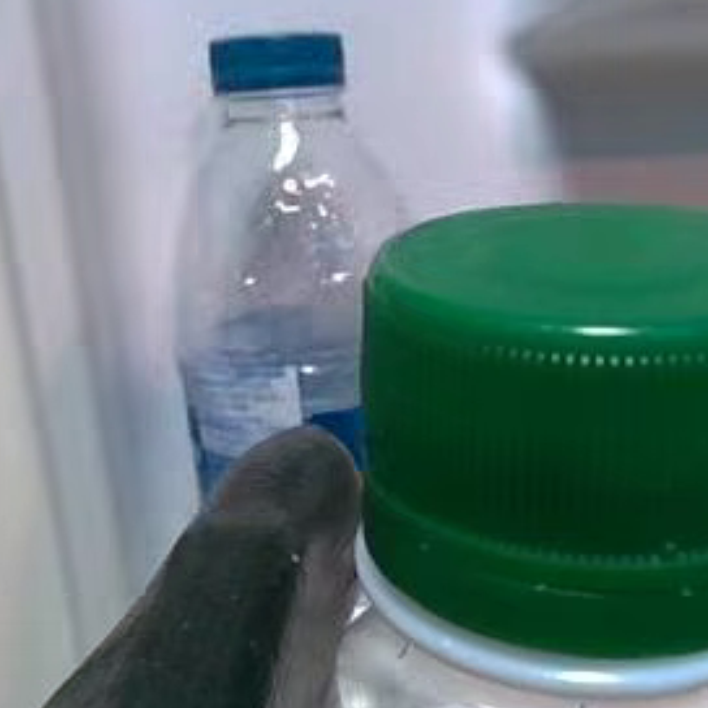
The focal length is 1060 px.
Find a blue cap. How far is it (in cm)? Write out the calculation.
Location: (298, 61)
Endpoints: (212, 67), (342, 57)
Apparent span = sqrt((342 - 212)**2 + (67 - 57)**2) = 130 px
True span ~ 3.1 cm
Distance from the camera = focal length * true span / apparent span = 1060 * 3.1 / 130 = 25.3 cm
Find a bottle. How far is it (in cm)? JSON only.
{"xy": [639, 516], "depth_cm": 6.2}
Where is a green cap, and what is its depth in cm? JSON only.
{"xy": [597, 381], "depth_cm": 5.9}
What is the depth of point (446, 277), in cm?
6.8
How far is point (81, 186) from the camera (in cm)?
25.5
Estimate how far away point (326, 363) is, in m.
0.269
